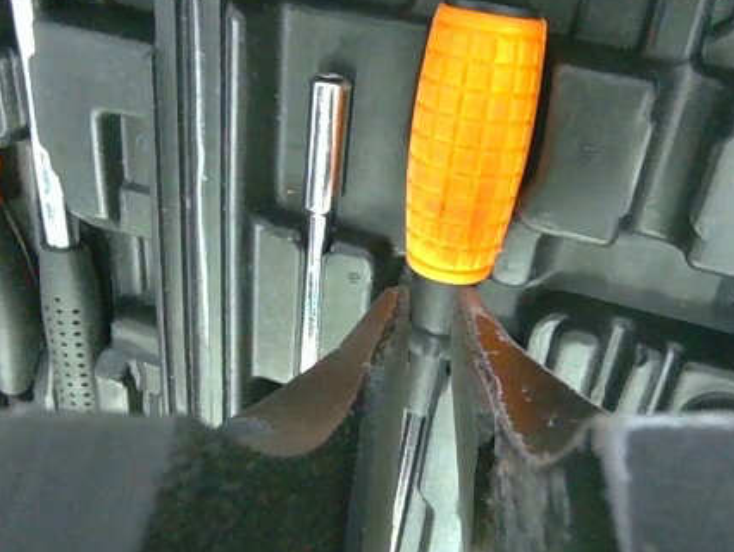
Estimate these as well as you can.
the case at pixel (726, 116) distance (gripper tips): 7.5 cm.
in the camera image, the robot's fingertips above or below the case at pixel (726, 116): Below.
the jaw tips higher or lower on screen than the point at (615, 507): Higher.
